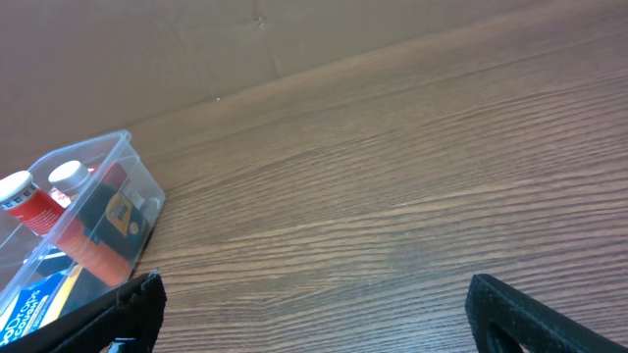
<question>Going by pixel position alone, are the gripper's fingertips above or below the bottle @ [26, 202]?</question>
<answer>The gripper's fingertips appear below the bottle @ [26, 202] in the picture.</answer>
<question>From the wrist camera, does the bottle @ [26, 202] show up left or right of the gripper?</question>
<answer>Easy: left.</answer>
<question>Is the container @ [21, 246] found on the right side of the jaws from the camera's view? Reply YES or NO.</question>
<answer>NO</answer>
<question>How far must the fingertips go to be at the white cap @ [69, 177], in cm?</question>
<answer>Close to 31 cm.</answer>
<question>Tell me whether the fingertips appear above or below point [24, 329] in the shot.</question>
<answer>In the shot, the fingertips are above point [24, 329].</answer>
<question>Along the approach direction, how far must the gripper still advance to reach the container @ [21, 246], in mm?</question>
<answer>Approximately 216 mm.</answer>
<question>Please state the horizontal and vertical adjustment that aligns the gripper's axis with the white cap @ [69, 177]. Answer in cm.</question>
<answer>Move the gripper 23 cm left and 5 cm down.</answer>
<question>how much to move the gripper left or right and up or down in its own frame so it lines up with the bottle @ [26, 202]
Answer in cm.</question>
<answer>The sideways and vertical offset from the gripper's axis to the bottle @ [26, 202] is 24 cm left and 6 cm down.</answer>
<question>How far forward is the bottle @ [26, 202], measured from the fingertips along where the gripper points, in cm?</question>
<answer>Around 15 cm forward.</answer>
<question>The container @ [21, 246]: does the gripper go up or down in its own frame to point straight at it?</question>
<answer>In the gripper's own frame, pointing straight at the container @ [21, 246] requires the gripper to move down.</answer>
